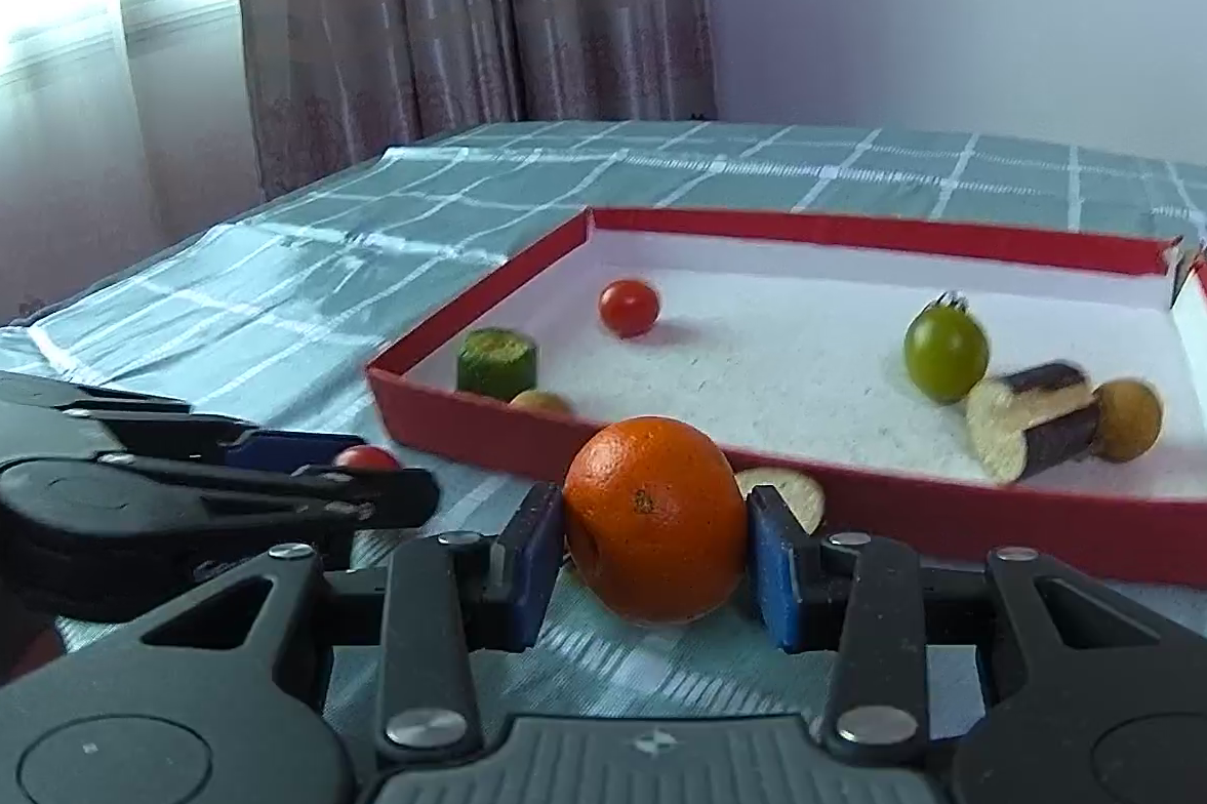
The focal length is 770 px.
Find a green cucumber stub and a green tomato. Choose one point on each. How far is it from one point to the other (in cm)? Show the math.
Green cucumber stub: pixel (498, 359), depth: about 28.6 cm
Green tomato: pixel (949, 350), depth: about 26.3 cm
Difference across the image: about 16.5 cm
Depth difference = 28.6 - 26.3 = 2.3 cm
Distance = sqrt(difference across the image^2 + depth difference^2) = sqrt(16.5^2 + 2.3^2) = 16.7 cm
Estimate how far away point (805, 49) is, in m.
1.294
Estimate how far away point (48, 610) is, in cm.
10.2
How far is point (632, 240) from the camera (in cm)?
41.5
